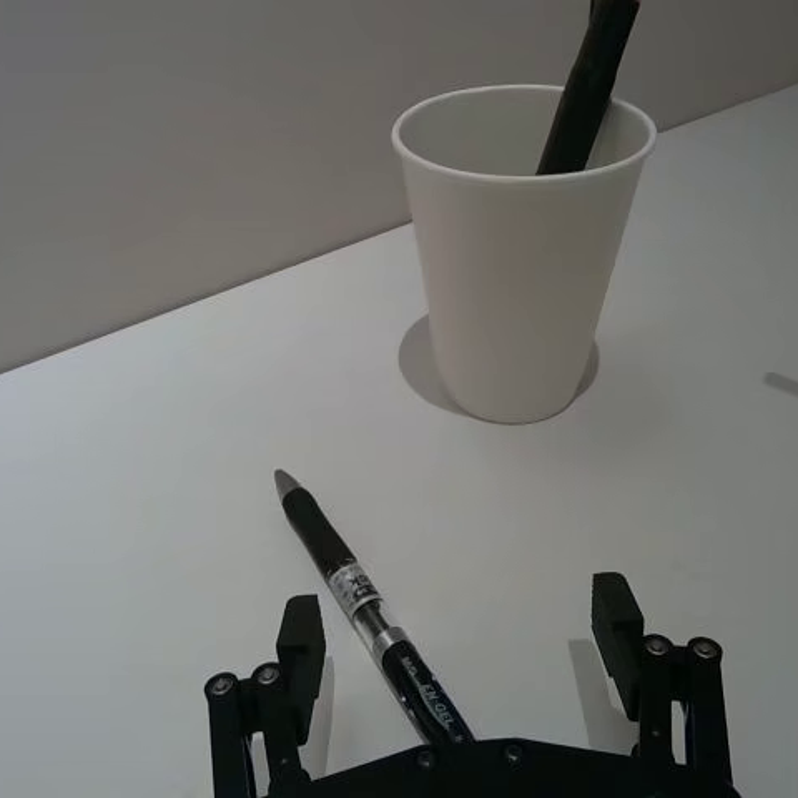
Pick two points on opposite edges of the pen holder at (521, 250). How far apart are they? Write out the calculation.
True size ≈ 12.5 cm
Edges: (447, 391), (539, 86)
Apparent size = √((539 − 447)² + (391 − 86)²) = 319 px
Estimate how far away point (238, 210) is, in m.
0.34
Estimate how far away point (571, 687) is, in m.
0.19
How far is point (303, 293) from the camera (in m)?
0.35
